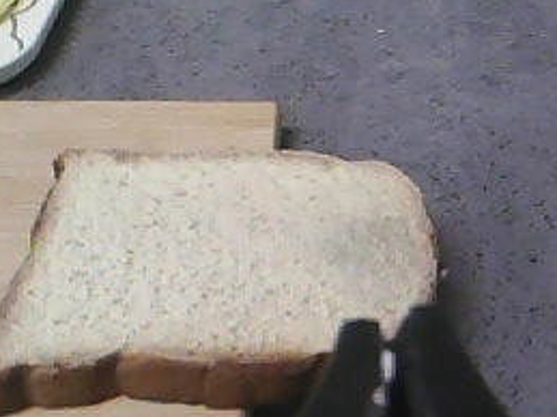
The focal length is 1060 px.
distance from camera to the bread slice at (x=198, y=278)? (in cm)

34.1 centimetres

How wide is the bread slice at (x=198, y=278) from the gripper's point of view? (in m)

0.134 metres

